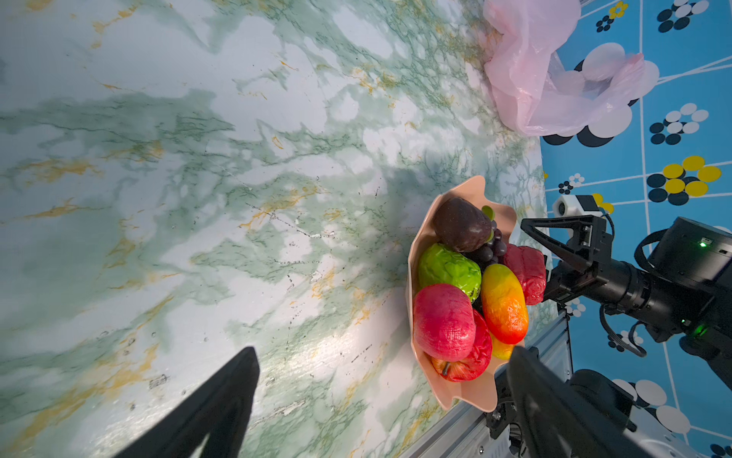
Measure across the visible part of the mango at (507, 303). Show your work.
Actual span ≈ 4.4 cm
Opposite edges: (483, 309), (524, 299)
Span in pixels = √((524 - 483)² + (309 - 299)²) = 42 px
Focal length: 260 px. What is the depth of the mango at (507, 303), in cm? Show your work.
Depth = focal length × actual span / span in pixels = 260 × 4.4 / 42 = 27.2 cm
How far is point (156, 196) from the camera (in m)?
0.174
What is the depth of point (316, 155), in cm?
25.2
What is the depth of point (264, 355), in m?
0.208
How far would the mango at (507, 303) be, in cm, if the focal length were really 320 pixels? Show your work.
Depth = focal length × actual span / span in pixels = 320 × 4.4 / 42 = 33.5 cm
